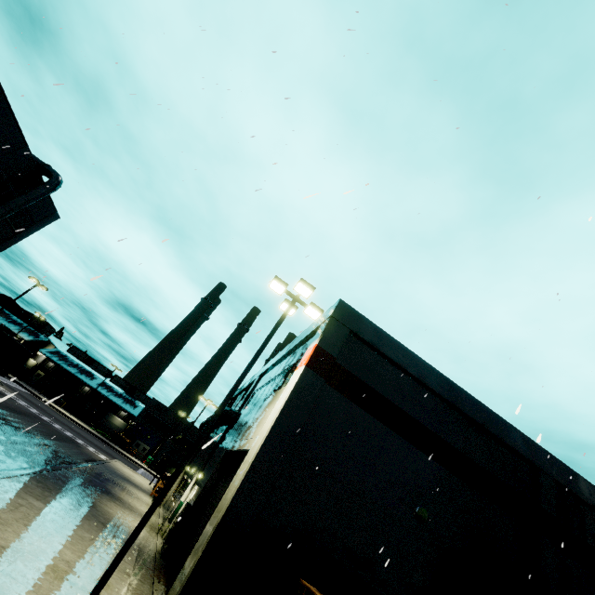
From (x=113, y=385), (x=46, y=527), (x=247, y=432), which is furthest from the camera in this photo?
(x=113, y=385)

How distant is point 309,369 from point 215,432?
54.5ft

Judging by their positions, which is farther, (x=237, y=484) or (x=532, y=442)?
(x=532, y=442)

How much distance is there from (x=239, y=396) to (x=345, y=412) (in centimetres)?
1848

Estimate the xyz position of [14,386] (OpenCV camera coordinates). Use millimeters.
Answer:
(-38717, 12143, 40688)

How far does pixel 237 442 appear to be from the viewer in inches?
536

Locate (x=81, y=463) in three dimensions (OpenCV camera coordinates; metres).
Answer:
(-13.93, 10.69, 19.17)

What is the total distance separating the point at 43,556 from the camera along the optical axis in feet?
22.6

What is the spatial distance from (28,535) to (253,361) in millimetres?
6956

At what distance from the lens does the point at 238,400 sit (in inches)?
1014

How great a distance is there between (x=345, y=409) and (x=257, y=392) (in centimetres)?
1001

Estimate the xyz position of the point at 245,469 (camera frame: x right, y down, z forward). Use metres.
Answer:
(-1.51, 5.04, 8.69)

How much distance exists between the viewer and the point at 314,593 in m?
2.64

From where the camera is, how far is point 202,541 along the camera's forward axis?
7.91 metres

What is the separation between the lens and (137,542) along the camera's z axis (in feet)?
39.1

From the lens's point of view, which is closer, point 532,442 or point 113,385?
point 532,442

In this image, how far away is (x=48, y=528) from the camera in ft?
27.3

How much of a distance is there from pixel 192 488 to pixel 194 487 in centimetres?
51

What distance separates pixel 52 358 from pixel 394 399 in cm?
7335

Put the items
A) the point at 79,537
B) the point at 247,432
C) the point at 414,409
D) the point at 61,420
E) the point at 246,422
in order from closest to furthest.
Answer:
the point at 79,537
the point at 414,409
the point at 247,432
the point at 246,422
the point at 61,420

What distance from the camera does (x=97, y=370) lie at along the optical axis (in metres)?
70.2

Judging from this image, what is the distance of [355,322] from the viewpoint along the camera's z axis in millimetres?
12430
